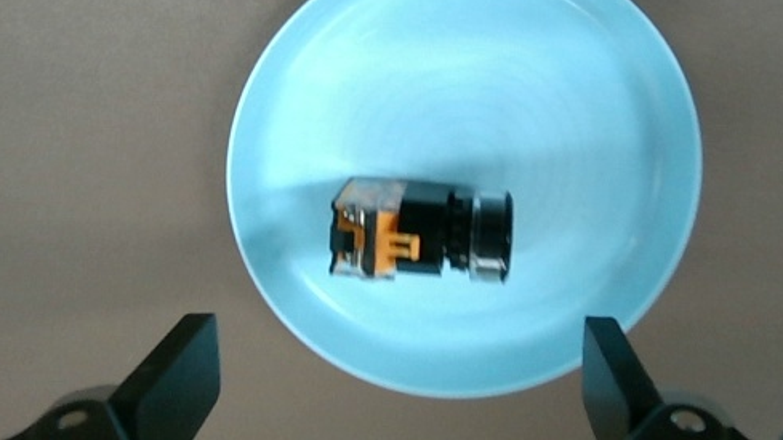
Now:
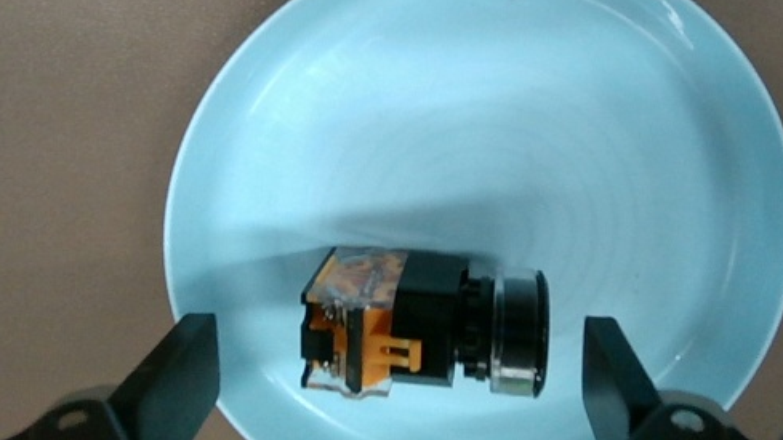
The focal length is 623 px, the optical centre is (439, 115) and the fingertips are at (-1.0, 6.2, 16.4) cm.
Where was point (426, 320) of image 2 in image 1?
[423, 225]
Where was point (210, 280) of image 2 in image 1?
[260, 203]
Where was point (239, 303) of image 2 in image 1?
[280, 220]
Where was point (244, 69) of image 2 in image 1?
[288, 39]
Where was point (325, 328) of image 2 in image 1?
[348, 229]
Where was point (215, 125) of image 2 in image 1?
[265, 82]
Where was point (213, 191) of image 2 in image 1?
[262, 131]
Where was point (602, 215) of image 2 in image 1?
[557, 156]
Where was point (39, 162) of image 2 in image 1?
[127, 110]
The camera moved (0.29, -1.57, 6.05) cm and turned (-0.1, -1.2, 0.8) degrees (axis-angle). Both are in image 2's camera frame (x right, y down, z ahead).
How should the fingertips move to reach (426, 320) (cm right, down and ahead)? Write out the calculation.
Match in image 1: (423, 225)
Lens distortion: small
Without the rotation = (423, 225) rotated by (0.1, 1.2, -0.8) degrees = (438, 224)
Disparity in y = 224 − 320 = -96 px
Pixels from centre = 224 − 115 = 109 px
Depth = (focal length × move down − pixels from centre × move ahead) ÷ disparity = (623 × (-1.57) − 109 × 6.05) ÷ (-96) = (-978.11 − 659.45) ÷ (-96) = -1637.56 ÷ (-96) = 17.1 cm
Right of the camera = (x − centre x) × depth ÷ focal length = (426 − 439) × 17.1 ÷ 623 = -0.4 cm
Down from the camera = (y − centre y) × depth ÷ focal length = (320 − 115) × 17.1 ÷ 623 = 5.6 cm
From the fingertips = (right, down, depth) − fingertips = (-0.4, 5.6, 17.1) − (-1.0, 6.2, 16.4) = (0.6, -0.6, 0.7) cm
If I closed now, would that point be between the fingertips? maybe
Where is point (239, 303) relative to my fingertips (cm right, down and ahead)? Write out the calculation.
Match in image 1: (280, 220)
Lens distortion: small
Without the rotation = (280, 220) rotated by (0.1, 1.2, -0.8) degrees = (295, 220)
Disparity in y = 220 − 303 = -83 px
Pixels from centre = 220 − 115 = 105 px
Depth = (focal length × move down − pixels from centre × move ahead) ÷ disparity = (623 × (-1.57) − 105 × 6.05) ÷ (-83) = (-978.11 − 635.25) ÷ (-83) = -1613.36 ÷ (-83) = 19.4 cm
Right of the camera = (x − centre x) × depth ÷ focal length = (239 − 439) × 19.4 ÷ 623 = -6.2 cm
Down from the camera = (y − centre y) × depth ÷ focal length = (303 − 115) × 19.4 ÷ 623 = 5.9 cm
From the fingertips = (right, down, depth) − fingertips = (-6.2, 5.9, 19.4) − (-1.0, 6.2, 16.4) = (-5.2, -0.3, 3.0) cm
If I closed now, would that point be between the fingertips? no
